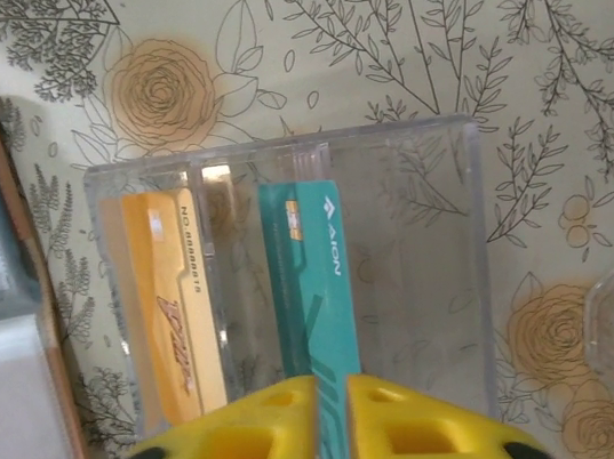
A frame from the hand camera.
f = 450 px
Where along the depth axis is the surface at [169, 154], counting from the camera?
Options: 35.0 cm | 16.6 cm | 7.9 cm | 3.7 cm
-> 16.6 cm
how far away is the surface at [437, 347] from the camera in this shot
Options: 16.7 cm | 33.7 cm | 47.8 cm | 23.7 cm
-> 16.7 cm
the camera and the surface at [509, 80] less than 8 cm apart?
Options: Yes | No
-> No
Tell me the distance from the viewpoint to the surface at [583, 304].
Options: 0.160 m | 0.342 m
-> 0.160 m
